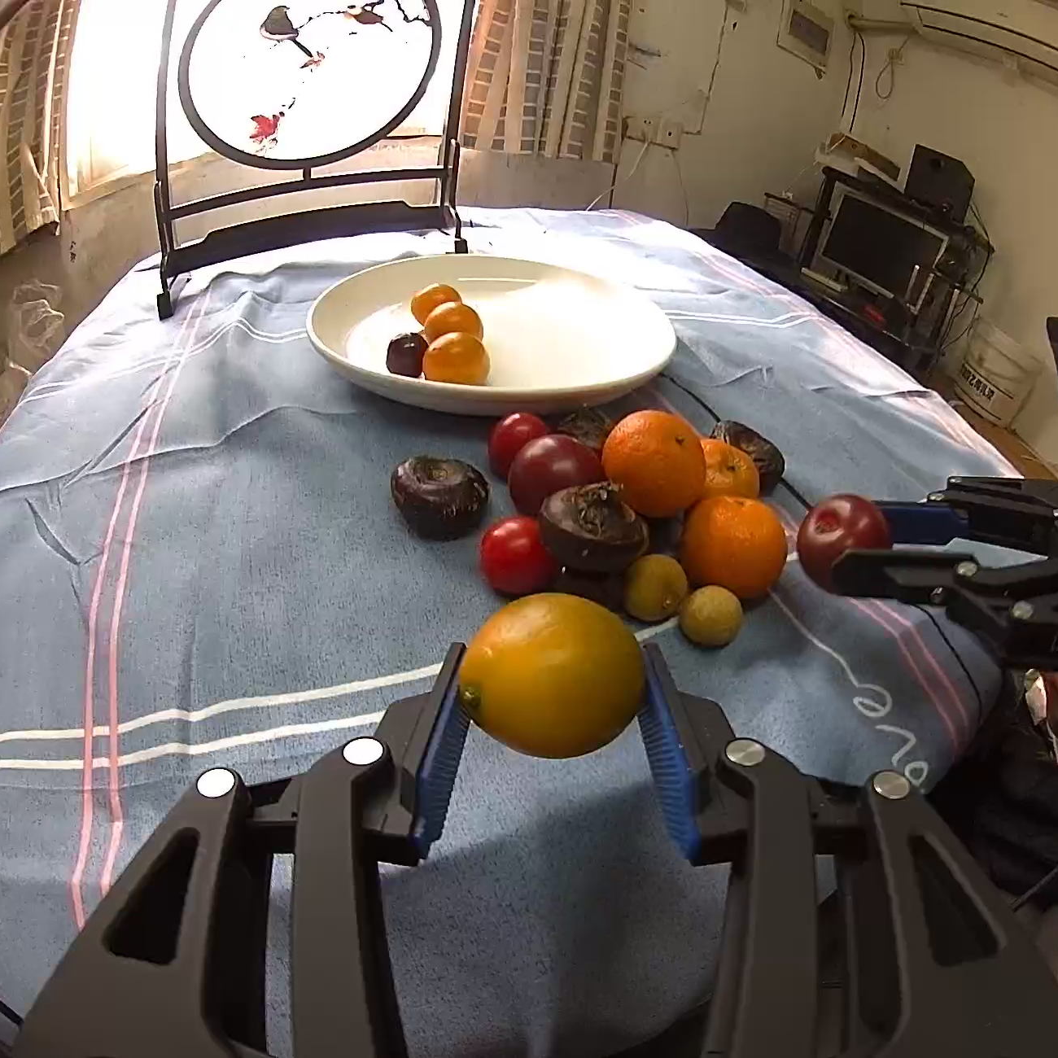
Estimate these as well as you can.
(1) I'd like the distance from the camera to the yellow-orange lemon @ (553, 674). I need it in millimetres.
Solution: 93 mm
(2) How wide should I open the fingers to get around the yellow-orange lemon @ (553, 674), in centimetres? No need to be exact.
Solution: 4 cm
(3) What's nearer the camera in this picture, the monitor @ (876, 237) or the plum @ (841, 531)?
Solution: the plum
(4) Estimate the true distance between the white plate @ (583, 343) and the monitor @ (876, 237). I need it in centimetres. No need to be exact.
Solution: 152 cm
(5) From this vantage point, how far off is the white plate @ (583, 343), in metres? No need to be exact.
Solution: 0.35 m
